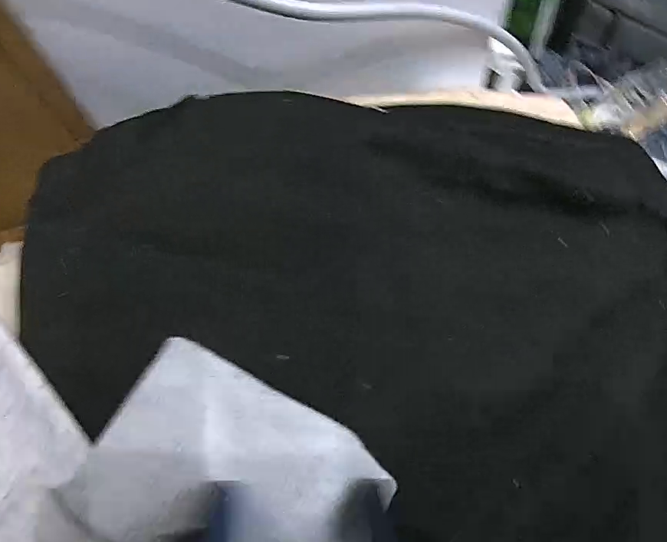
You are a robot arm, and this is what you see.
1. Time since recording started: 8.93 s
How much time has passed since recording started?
8.93 seconds have passed since recording started.
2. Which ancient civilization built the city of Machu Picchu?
The Inca
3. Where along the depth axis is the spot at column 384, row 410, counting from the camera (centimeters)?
13.1 cm
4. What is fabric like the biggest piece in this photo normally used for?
Fabric like this is normally used for making clothes and other sewn items.
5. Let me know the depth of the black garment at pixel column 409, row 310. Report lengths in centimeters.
14.0 cm
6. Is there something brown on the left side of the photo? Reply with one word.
Yes
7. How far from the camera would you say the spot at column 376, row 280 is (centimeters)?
14.3 cm
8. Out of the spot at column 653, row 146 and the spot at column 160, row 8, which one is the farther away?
the spot at column 653, row 146
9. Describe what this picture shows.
A large piece of black fabric fills most of the view, with pale cloth-like material at the lower left and a white curved cable or tube at the top.
